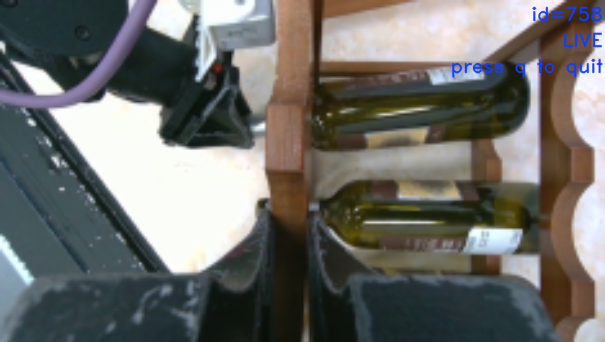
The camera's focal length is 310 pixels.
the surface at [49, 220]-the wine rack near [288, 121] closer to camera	wine rack near [288, 121]
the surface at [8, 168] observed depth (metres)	0.385
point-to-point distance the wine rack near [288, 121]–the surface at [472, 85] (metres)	0.247
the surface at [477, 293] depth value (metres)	0.034
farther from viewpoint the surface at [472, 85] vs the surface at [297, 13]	surface at [472, 85]
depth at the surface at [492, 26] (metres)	0.377
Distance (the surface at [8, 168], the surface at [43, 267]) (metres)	0.133
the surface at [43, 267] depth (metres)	0.379
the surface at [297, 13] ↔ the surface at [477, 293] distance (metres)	0.135
